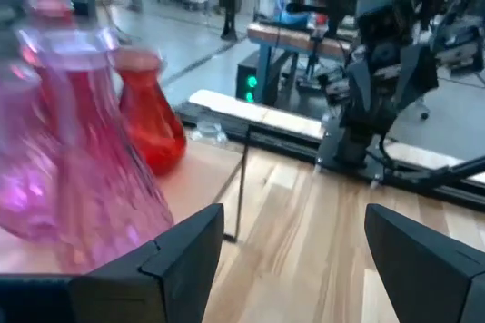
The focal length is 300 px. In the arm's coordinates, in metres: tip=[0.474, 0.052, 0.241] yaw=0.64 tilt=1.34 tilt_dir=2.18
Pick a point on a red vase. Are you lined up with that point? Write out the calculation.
Red vase: at (147, 118)
Where the gripper would land if lowered vertically: below the picture
Error right in the picture: about -0.111 m
Error up in the picture: about 0.145 m
Picture right, in the arm's axes = (cos(yaw), sin(yaw)) = (cos(0.64), sin(0.64)) = (0.802, 0.597)
Picture up, in the arm's axes = (-sin(yaw), cos(yaw)) = (-0.597, 0.802)
Move = error right * picture right + error up * picture up = -0.111 * (0.802, 0.597) + 0.145 * (-0.597, 0.802) = (-0.176, 0.050) m
New position = tip + move = (0.474, 0.052) + (-0.176, 0.050) = (0.298, 0.102) m
Length of the move = sqrt((-0.176)^2 + 0.050^2) = 0.183 m
Lined up (within 0.02 m)? 0.183 >= 0.02, so no
